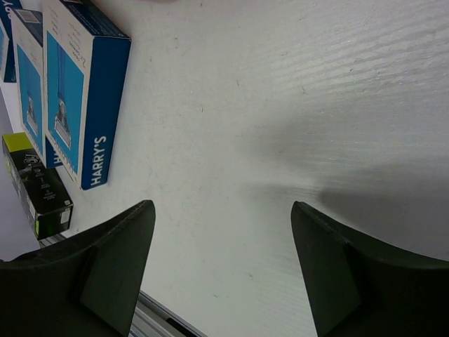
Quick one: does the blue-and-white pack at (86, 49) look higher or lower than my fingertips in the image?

higher

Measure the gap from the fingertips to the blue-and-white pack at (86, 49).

18.4 cm

